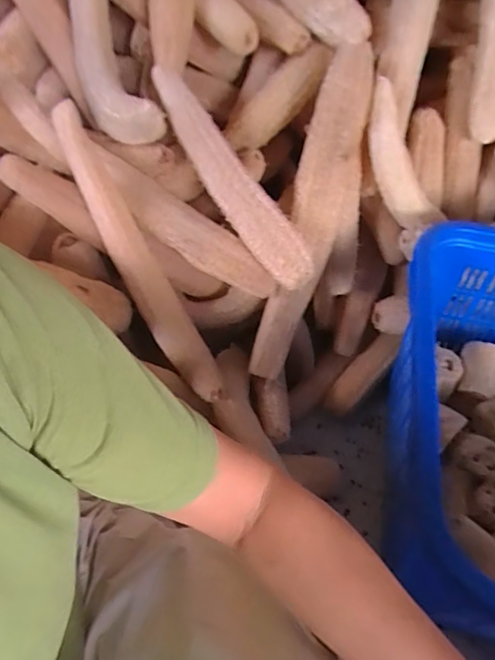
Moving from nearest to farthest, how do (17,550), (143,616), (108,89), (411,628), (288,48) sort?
(17,550), (411,628), (143,616), (108,89), (288,48)

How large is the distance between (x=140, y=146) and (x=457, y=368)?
681 mm

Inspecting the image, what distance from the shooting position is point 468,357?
87.9 cm

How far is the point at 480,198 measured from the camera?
1029mm

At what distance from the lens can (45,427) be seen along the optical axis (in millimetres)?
227

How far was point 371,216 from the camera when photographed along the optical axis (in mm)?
921

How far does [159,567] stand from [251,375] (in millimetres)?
509

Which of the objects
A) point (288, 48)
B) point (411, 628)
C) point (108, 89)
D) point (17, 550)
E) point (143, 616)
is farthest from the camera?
point (288, 48)

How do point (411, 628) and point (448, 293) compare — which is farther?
point (448, 293)

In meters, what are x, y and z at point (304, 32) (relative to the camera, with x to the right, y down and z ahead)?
(0.098, -0.517, 0.828)

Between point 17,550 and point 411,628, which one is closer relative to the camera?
point 17,550

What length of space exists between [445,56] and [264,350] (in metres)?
0.786

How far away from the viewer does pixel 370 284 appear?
96.2cm

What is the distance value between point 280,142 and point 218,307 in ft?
1.417

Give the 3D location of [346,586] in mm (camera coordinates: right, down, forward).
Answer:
(62, 160, 297)

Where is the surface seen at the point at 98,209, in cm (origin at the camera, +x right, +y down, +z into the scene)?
(-22.0, -17.8, 70.5)

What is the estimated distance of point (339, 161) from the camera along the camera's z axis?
2.664ft

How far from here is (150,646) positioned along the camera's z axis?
34.8 cm

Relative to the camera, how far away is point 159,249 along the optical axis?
0.807m

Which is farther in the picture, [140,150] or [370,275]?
[370,275]

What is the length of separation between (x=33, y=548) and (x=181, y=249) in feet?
1.893

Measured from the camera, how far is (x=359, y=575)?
296 millimetres

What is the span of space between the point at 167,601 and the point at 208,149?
64.4cm
